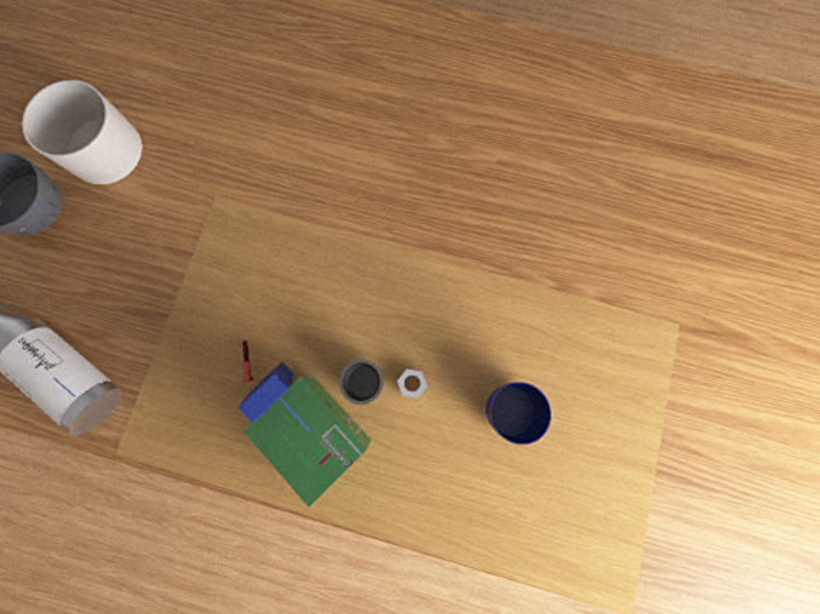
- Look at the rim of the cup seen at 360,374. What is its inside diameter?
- 44 millimeters
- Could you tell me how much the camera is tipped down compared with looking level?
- 81°
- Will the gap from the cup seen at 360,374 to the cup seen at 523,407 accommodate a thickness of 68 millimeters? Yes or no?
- yes
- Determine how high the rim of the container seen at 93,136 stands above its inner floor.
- 83 millimeters
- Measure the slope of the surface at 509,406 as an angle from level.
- 0°
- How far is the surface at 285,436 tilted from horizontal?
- 0°
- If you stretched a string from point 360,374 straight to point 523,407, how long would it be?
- 206 millimeters
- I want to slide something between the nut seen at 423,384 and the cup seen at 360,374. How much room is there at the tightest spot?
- 18 millimeters
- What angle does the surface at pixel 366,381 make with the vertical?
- 90°
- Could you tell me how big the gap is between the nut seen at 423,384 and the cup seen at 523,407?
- 75 millimeters
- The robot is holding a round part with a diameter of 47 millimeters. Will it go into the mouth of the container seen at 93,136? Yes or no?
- yes
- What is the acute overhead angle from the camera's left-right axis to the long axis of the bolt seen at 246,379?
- 82°
